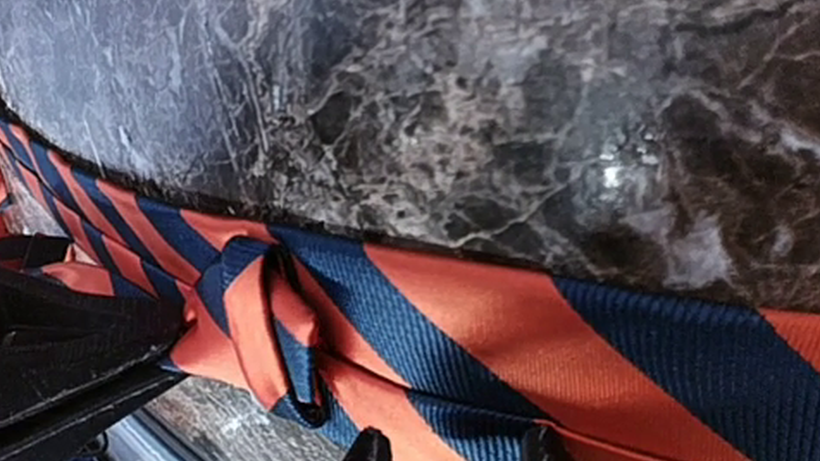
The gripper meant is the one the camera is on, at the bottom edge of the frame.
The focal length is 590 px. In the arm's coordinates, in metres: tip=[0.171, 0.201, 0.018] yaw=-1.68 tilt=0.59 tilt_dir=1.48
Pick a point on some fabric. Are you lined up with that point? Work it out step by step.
Fabric: at (751, 437)
Spot straight below the gripper: (472, 435)
Offset right in the picture ≈ 0.043 m
Offset up in the picture ≈ 0.025 m
Picture right, in the arm's axes = (cos(yaw), sin(yaw)) = (cos(-1.68), sin(-1.68)) = (-0.109, -0.994)
Picture up, in the arm's axes = (-sin(yaw), cos(yaw)) = (0.994, -0.109)
Move = offset right × picture right + offset up × picture up = 0.043 × (-0.109, -0.994) + 0.025 × (0.994, -0.109) = (0.020, -0.045) m
Target = tip + move = (0.171, 0.201) + (0.020, -0.045) = (0.191, 0.156) m
Length of the move = √(0.020² + (-0.045)²) = 0.049 m
Lined up (within 0.02 m)? 0.049 ≥ 0.02, so no
